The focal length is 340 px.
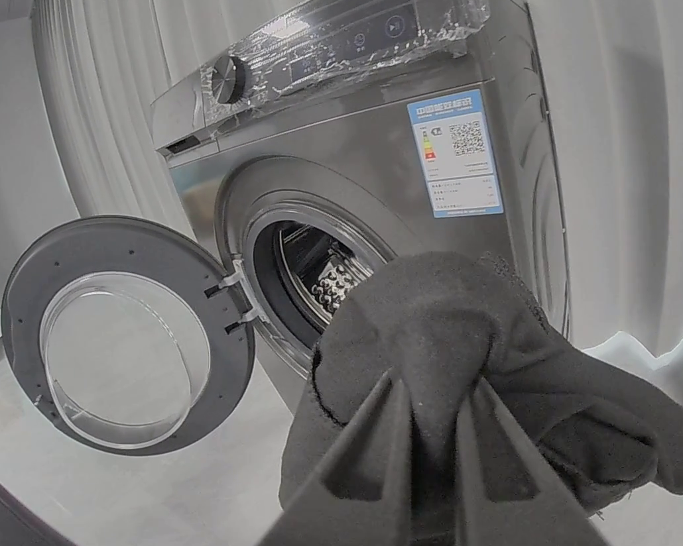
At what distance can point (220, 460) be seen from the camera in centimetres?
93.1

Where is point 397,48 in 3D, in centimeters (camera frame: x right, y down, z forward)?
(3.9, -17.9, 23.5)

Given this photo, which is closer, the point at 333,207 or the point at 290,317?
the point at 333,207

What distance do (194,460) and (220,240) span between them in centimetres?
71.6

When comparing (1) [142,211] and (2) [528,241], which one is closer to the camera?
(2) [528,241]

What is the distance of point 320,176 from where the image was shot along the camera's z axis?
0.385 m

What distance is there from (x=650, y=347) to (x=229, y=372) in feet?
3.085

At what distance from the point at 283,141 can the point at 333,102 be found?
0.307 ft

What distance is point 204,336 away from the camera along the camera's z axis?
2.059 feet

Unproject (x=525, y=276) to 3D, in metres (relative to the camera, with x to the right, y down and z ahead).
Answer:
(0.173, 0.009, 0.299)

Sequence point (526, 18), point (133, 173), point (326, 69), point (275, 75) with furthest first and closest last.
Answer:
1. point (133, 173)
2. point (526, 18)
3. point (275, 75)
4. point (326, 69)

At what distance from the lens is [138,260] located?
550 mm

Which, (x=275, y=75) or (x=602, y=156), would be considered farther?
(x=602, y=156)

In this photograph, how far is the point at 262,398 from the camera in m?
1.108

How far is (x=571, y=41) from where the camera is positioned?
42.4 centimetres

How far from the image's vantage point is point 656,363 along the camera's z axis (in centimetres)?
62.4

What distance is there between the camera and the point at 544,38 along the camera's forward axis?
431 millimetres

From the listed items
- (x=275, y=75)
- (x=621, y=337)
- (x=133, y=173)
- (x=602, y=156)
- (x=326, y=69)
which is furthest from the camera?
(x=133, y=173)

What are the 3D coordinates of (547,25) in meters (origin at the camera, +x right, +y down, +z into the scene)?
(0.346, -0.423, 0.418)

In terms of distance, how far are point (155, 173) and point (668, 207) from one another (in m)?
1.884

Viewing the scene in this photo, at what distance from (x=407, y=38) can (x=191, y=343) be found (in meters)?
0.577

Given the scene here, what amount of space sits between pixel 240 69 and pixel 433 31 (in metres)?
0.247

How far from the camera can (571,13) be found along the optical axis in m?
0.397
